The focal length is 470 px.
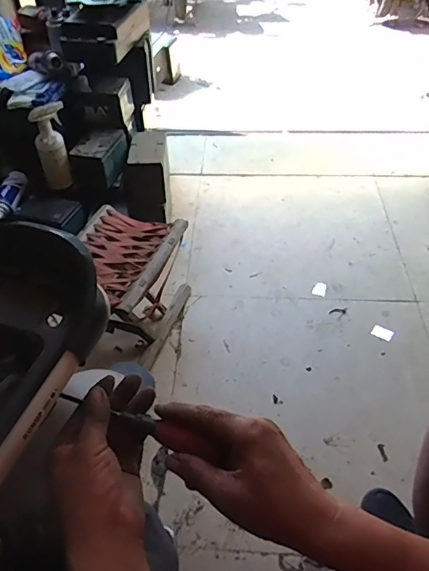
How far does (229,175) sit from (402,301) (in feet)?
2.372

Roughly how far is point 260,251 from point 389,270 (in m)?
0.351

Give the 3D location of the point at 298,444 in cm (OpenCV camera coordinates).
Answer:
(16.8, 31.8, 95.3)

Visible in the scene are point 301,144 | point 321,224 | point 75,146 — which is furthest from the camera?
point 301,144

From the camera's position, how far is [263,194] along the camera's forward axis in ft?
4.928

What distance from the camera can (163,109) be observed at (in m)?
2.007

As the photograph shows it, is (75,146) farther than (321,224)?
No

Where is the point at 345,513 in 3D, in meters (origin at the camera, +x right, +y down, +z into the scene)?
(0.103, 0.181, 0.380)

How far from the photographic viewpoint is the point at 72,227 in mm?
1184

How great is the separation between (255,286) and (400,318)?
362mm

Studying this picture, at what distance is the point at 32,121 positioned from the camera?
1.114 m

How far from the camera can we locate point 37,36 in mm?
1207

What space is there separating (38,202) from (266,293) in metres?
0.644

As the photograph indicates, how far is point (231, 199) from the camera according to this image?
4.946ft

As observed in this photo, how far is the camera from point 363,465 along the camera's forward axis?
92.1 centimetres

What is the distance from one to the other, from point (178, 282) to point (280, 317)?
0.970 feet

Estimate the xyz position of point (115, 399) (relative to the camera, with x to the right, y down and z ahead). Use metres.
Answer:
(-0.096, 0.110, 0.455)

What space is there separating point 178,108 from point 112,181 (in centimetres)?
98.0

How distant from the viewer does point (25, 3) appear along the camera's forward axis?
1279 millimetres

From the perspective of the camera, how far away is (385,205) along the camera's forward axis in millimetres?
1444

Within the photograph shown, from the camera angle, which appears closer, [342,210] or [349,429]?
[349,429]

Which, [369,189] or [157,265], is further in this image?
[369,189]

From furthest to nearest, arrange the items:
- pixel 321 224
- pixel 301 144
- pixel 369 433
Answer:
pixel 301 144 → pixel 321 224 → pixel 369 433
